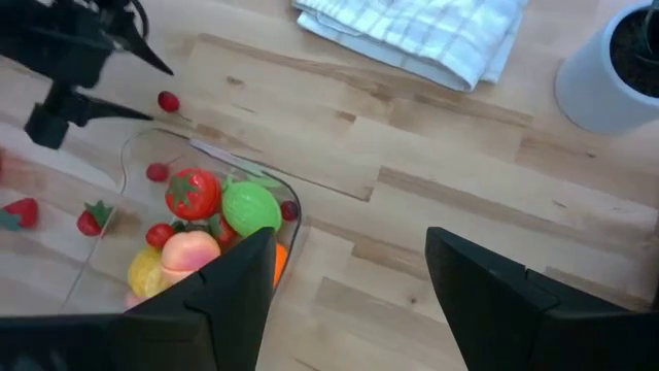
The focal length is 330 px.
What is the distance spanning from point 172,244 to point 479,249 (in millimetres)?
293

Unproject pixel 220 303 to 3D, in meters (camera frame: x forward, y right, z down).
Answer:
(0.061, -0.019, 0.022)

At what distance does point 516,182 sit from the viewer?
1.122 ft

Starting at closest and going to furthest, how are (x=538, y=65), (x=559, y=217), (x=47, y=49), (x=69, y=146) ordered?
(x=47, y=49), (x=559, y=217), (x=538, y=65), (x=69, y=146)

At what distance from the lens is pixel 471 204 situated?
0.34 m

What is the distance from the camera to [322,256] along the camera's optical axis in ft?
1.16

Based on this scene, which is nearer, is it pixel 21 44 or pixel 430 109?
pixel 21 44

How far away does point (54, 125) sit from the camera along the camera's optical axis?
0.998ft

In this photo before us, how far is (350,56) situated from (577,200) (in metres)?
0.28

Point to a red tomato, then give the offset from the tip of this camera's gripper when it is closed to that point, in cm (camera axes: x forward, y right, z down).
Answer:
(193, 193), offset (21.7, -14.1, -1.0)

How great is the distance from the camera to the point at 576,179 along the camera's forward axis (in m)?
0.34

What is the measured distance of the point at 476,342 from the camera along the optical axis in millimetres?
80

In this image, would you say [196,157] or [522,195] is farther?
[196,157]

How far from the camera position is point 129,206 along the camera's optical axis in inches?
15.32

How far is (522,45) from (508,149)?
11.9cm

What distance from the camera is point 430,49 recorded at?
33.9 cm

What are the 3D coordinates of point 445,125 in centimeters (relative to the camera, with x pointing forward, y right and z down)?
(36.0, 12.7, -6.3)

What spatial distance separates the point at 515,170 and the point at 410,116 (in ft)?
0.40
